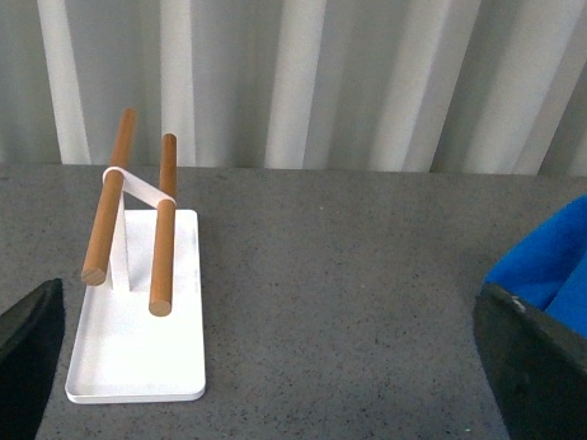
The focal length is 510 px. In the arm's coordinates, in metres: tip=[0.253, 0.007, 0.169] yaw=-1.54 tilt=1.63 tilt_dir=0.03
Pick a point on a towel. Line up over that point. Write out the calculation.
Towel: at (566, 268)
Spot straight below the gripper: below the picture
Error right in the picture ≈ 0.270 m
Error up in the picture ≈ 0.245 m
Picture right, in the arm's axes = (cos(yaw), sin(yaw)) = (cos(-1.54), sin(-1.54)) = (0.031, -1.000)
Picture up, in the arm's axes = (-sin(yaw), cos(yaw)) = (1.000, 0.031)
Move = error right · picture right + error up · picture up = 0.270 · (0.031, -1.000) + 0.245 · (1.000, 0.031) = (0.253, -0.262) m
Goal = tip + move = (0.253, 0.007) + (0.253, -0.262) = (0.506, -0.255) m
Distance to move = √(0.253² + (-0.262)²) = 0.364 m
Lined up to begin with (within 0.02 m)? 0.364 ≥ 0.02, so no
